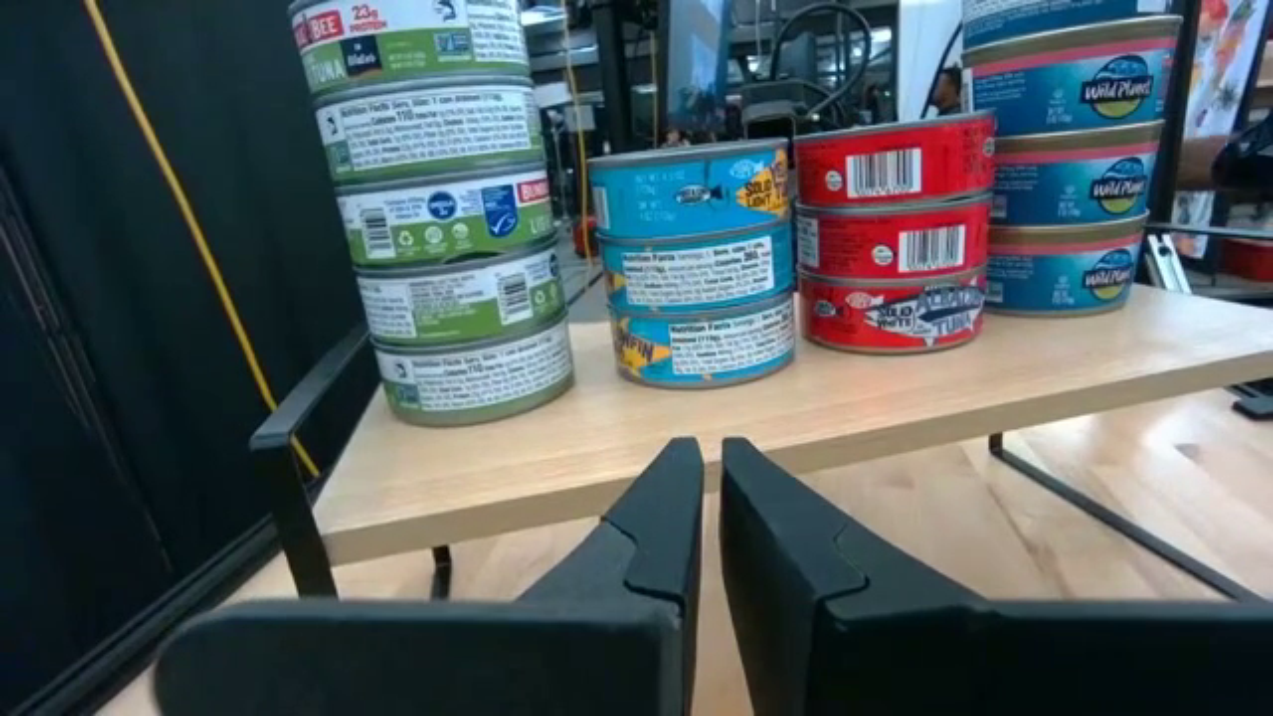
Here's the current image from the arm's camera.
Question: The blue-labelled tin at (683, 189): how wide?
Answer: Maybe 3.2 centimeters.

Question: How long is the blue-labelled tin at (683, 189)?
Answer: It measures roughly 8.2 centimeters.

